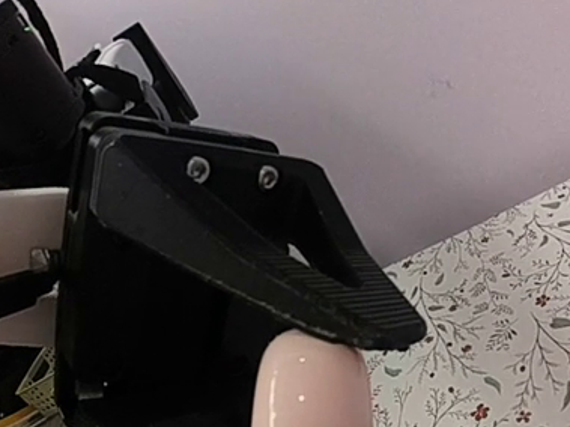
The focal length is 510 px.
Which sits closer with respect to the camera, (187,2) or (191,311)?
(191,311)

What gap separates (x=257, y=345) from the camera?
0.541ft

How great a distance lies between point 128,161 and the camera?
111 mm

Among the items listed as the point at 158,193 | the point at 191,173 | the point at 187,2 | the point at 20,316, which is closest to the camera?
the point at 158,193

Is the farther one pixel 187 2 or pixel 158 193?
pixel 187 2

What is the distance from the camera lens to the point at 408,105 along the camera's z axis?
0.749m

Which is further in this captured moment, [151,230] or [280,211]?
[280,211]

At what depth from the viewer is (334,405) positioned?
73mm

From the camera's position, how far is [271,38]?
0.721m

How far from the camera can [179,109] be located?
0.512 metres

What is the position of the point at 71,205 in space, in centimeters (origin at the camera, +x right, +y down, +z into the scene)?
(-6.1, -0.3, 13.9)

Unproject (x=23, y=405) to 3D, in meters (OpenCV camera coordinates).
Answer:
(-0.696, 0.498, 1.171)

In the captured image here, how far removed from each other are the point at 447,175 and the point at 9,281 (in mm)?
737

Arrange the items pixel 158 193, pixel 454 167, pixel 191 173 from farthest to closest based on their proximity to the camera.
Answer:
pixel 454 167
pixel 191 173
pixel 158 193

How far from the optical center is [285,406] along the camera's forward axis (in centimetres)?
7.4

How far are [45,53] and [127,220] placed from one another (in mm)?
113

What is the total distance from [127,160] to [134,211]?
0.46 inches

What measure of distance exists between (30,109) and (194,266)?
0.381 feet

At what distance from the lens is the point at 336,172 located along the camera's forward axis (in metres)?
0.794

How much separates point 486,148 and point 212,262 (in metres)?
0.753

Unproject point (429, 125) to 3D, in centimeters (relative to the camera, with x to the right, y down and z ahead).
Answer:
(22.0, -13.6, 75.8)

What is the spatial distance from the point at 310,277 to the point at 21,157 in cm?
13.6

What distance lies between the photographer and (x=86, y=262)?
0.419 feet
